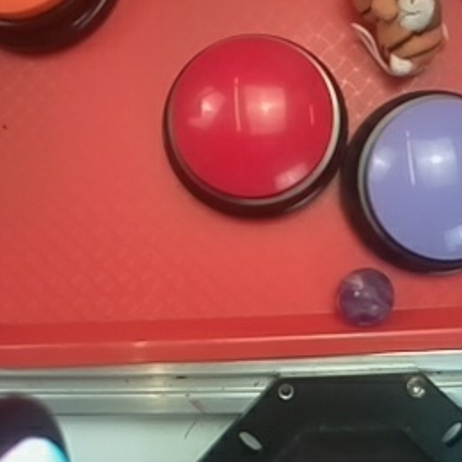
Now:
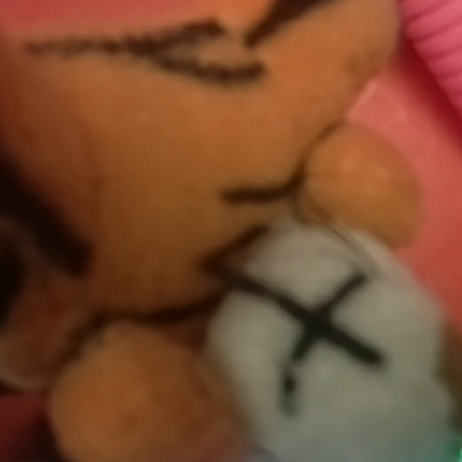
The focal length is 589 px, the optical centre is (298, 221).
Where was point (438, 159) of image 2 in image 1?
out of view
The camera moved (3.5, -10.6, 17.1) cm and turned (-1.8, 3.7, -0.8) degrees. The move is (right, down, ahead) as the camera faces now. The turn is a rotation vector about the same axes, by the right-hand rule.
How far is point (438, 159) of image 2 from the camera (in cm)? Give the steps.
Match in image 1: out of view, so can't triangulate
Estimated depth ≈ 11.8 cm
